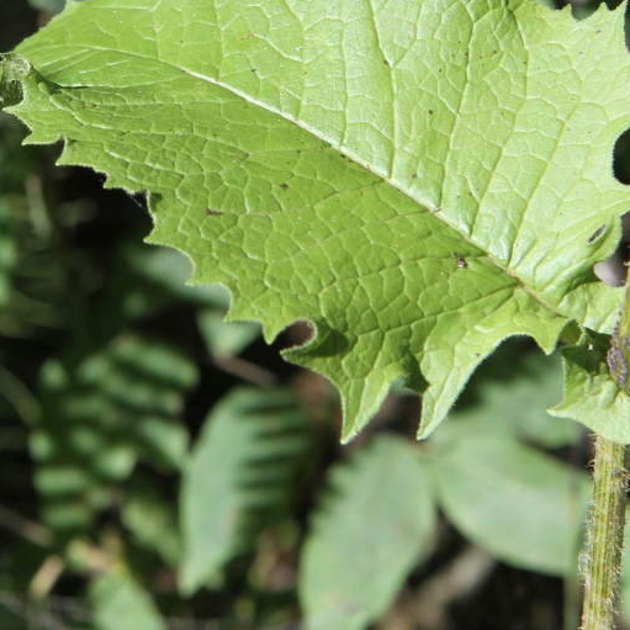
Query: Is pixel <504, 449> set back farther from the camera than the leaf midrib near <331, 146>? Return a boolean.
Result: True
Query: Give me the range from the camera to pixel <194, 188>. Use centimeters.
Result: Around 27.1 cm
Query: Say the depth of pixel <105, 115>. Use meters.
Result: Around 0.273 m
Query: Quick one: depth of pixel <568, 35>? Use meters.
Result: Around 0.278 m
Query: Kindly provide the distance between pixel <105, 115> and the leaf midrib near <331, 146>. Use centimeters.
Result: Around 3.4 cm
